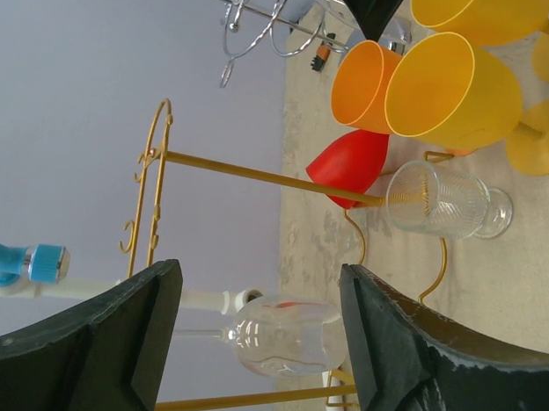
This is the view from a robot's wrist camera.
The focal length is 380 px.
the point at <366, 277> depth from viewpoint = 0.119 metres
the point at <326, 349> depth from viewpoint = 0.312 metres
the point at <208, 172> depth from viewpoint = 0.796 metres
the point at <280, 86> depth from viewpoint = 0.931 metres
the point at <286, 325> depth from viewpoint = 0.304 metres
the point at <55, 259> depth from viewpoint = 0.366 metres
